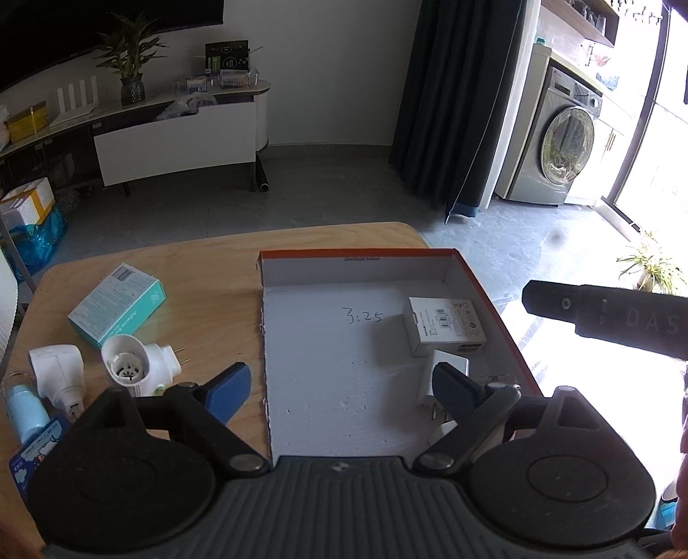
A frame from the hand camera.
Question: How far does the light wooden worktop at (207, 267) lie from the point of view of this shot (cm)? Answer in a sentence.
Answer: In this image, the depth of the light wooden worktop at (207, 267) is roughly 36.4 centimetres.

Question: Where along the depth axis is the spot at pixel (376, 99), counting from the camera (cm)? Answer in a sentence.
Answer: Measured from the camera, the spot at pixel (376, 99) is 142.1 centimetres away.

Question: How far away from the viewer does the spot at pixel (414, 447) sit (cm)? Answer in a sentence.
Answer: From the lens, the spot at pixel (414, 447) is about 23.6 centimetres away.

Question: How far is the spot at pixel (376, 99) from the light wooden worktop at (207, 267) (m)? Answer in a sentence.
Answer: The estimated distance from the light wooden worktop at (207, 267) to the spot at pixel (376, 99) is 1.469 metres.

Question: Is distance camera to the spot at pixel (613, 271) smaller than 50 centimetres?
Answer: nope

